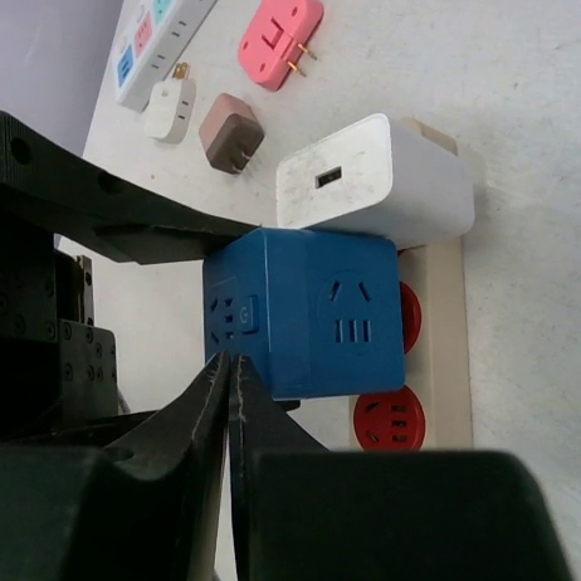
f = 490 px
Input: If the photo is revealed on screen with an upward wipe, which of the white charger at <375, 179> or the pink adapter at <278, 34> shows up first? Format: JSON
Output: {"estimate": "the white charger"}
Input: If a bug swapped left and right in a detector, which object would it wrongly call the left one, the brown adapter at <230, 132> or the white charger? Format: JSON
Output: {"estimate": "the white charger"}
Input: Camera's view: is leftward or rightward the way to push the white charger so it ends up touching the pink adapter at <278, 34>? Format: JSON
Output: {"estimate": "leftward"}
